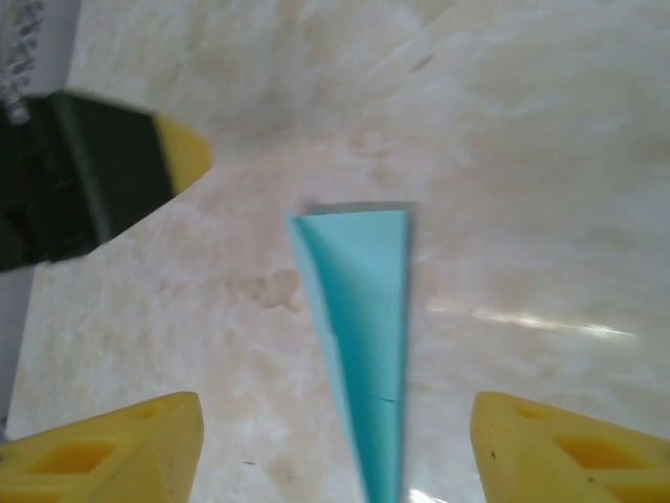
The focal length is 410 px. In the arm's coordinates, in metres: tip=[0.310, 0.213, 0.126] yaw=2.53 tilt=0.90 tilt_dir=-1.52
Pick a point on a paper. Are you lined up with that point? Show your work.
Paper: pixel (352, 256)
Spot straight below the gripper: (494, 378)
Error right in the picture ≈ -0.077 m
Error up in the picture ≈ 0.066 m
Picture right, in the arm's axes = (cos(yaw), sin(yaw)) = (cos(2.53), sin(2.53)) = (-0.819, 0.574)
Picture up, in the arm's axes = (-sin(yaw), cos(yaw)) = (-0.574, -0.819)
Move = error right × picture right + error up × picture up = -0.077 × (-0.819, 0.574) + 0.066 × (-0.574, -0.819) = (0.025, -0.098) m
New position = tip + move = (0.310, 0.213) + (0.025, -0.098) = (0.335, 0.115) m
Distance to move = √(0.025² + (-0.098)²) = 0.101 m
Lined up (within 0.02 m)? 0.101 ≥ 0.02, so no
